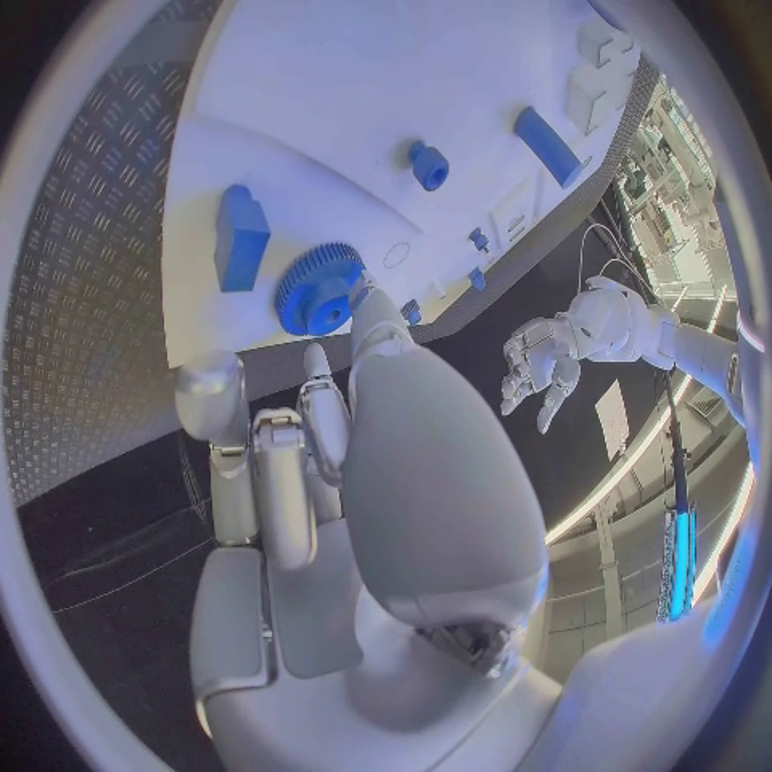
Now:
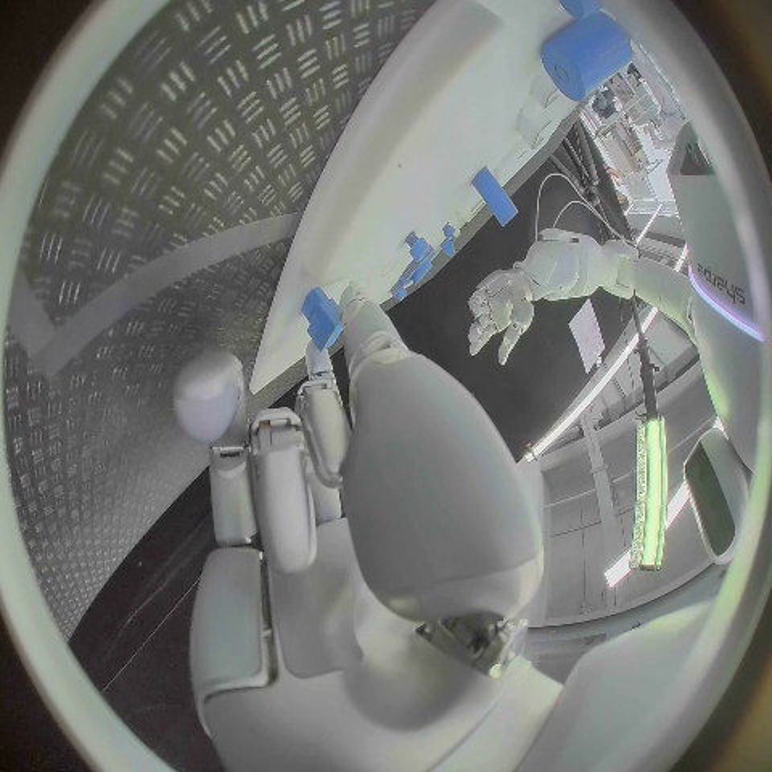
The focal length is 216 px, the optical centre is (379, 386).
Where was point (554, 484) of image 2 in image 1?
[559, 578]
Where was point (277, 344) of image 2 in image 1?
[200, 288]
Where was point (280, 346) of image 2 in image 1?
[209, 296]
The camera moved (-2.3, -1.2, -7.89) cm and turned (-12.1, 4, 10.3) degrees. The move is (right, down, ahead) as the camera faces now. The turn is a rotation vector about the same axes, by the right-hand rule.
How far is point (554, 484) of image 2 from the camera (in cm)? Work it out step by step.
In image 1: (559, 578)
Lens distortion: too large to triangulate
Estimated depth ≈ 255.3 cm
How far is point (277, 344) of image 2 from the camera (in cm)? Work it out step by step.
In image 1: (200, 288)
Lens distortion: too large to triangulate
Estimated depth ≈ 14.1 cm
